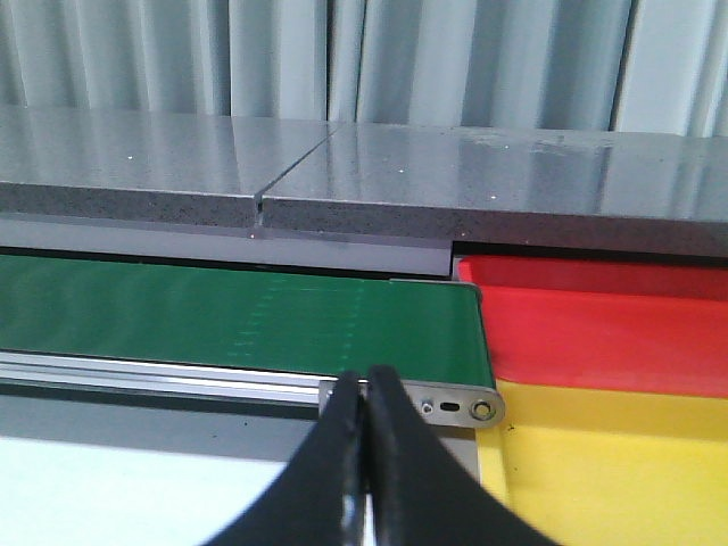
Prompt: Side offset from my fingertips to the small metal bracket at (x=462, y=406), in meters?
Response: About 0.058 m right.

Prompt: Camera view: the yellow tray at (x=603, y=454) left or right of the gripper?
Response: The yellow tray at (x=603, y=454)? right.

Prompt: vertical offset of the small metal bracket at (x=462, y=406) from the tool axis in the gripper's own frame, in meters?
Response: Move 0.133 m down.

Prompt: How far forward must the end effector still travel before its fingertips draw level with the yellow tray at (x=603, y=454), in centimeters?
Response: The yellow tray at (x=603, y=454) is 21.7 cm ahead.

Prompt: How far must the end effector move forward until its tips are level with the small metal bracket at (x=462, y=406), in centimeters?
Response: That'd be 19.1 cm.

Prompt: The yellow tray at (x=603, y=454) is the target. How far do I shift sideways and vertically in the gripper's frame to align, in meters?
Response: You'd move 0.161 m right and 0.188 m down.

